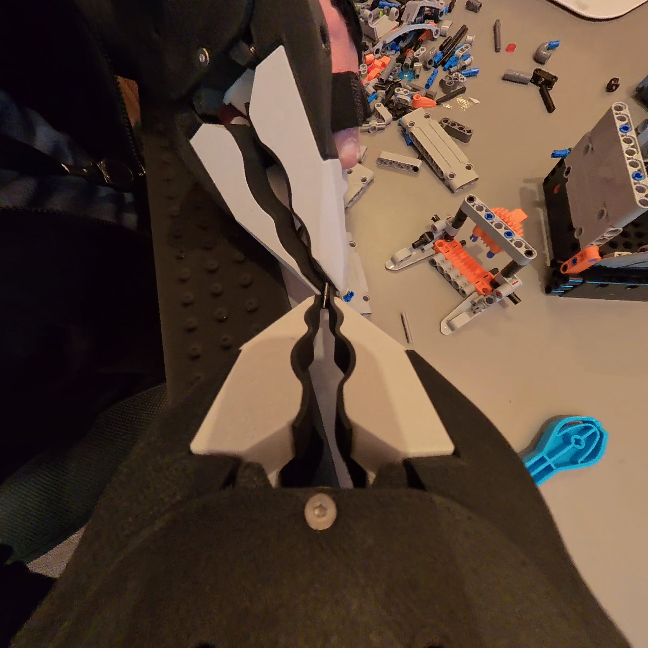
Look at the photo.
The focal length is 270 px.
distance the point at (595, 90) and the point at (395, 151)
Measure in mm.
about 189 millimetres

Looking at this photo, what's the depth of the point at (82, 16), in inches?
about 8.2 inches

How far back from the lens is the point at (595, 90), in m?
about 0.248 metres

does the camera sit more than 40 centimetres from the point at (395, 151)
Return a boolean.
false

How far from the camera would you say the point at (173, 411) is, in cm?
about 7.2 centimetres

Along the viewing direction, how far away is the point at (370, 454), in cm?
about 6.9 centimetres

